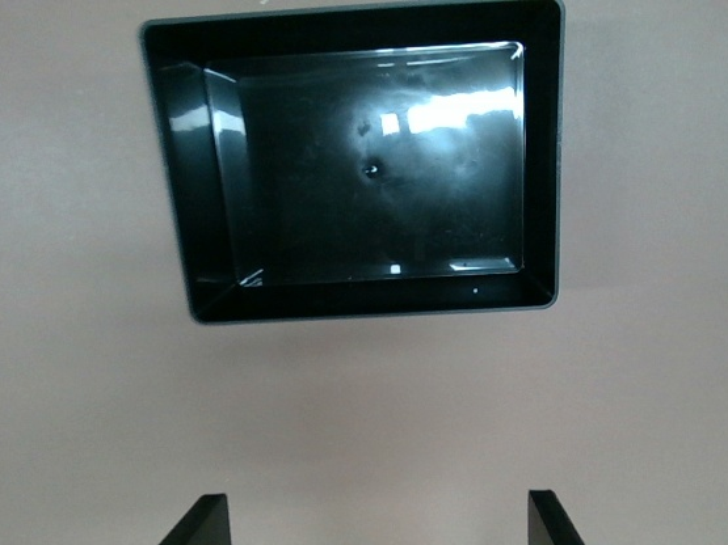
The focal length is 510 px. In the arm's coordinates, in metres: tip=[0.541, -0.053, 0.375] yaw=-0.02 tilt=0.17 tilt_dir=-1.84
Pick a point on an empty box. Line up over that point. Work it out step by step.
Empty box: pixel (541, 156)
Spot straight below the gripper: (414, 270)
Error right in the picture ≈ 0.116 m
Error up in the picture ≈ 0.113 m
Picture right, in the arm's axes = (cos(yaw), sin(yaw)) = (cos(-0.02), sin(-0.02)) = (1.000, -0.020)
Picture up, in the arm's axes = (-sin(yaw), cos(yaw)) = (0.020, 1.000)
Move = error right * picture right + error up * picture up = 0.116 * (1.000, -0.020) + 0.113 * (0.020, 1.000) = (0.118, 0.111) m
Goal = tip + move = (0.541, -0.053) + (0.118, 0.111) = (0.659, 0.058) m
Length of the move = sqrt(0.118^2 + 0.111^2) = 0.162 m
Already lined up (within 0.02 m)? 0.162 >= 0.02, so no
